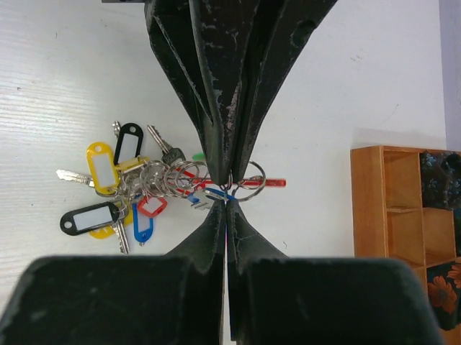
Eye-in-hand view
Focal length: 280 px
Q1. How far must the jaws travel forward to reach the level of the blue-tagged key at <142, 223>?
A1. 5.2 cm.

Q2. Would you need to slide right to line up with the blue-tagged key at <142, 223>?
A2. No.

